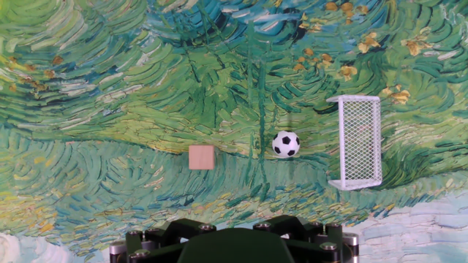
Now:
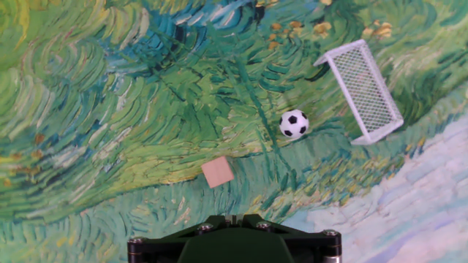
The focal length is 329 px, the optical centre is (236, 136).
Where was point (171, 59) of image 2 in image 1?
[204, 40]
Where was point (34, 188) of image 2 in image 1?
[35, 102]
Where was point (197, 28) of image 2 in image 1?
[238, 23]
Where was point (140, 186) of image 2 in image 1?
[128, 141]
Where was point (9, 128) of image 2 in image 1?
[34, 40]
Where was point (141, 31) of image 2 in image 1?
[188, 3]
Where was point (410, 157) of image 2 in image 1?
[374, 216]
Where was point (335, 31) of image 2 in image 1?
[358, 79]
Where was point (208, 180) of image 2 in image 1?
[190, 160]
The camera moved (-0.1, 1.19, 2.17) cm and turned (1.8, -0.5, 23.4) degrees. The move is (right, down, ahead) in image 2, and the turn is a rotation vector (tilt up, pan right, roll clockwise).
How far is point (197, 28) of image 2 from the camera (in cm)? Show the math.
Same point in image 1: (238, 23)
Lens distortion: small
Without the rotation = (238, 23) rotated by (-1.8, 0.5, -23.4) degrees = (198, 42)
Parallax in y = 42 - 28 = 14 px
Pixels from centre = 42 - 136 = -94 px
Depth = (focal length * move down - pixels from centre * move ahead) / parallax = (329 * 1.19 - (-94) * 2.17) / 14 = (391.51 - (-203.98)) / 14 = 595.49 / 14 = 42.5 cm
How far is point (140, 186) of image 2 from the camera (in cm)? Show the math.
Same point in image 1: (128, 141)
Lens distortion: small
Without the rotation = (128, 141) rotated by (-1.8, 0.5, -23.4) degrees = (144, 193)
Parallax in y = 193 - 186 = 7 px, too small to triangulate
Depth ~ 42.0 cm
